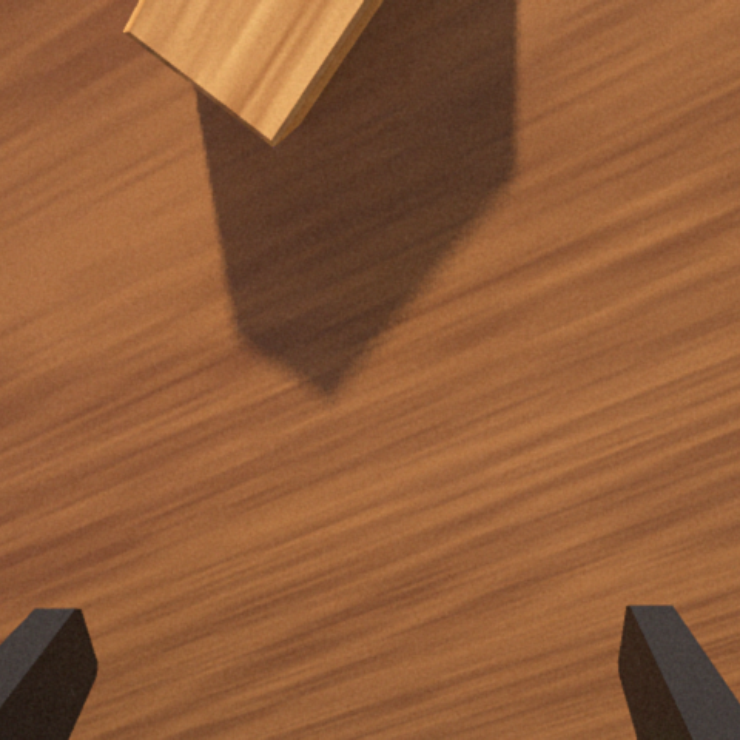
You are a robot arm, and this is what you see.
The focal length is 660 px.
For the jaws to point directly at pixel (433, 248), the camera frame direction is up.
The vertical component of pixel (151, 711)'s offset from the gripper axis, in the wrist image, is 11 cm down.
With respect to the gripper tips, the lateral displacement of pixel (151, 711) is 7 cm left.
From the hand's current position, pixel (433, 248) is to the right.
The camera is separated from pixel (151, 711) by 20 cm.
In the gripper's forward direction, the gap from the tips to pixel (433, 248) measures 7 cm.
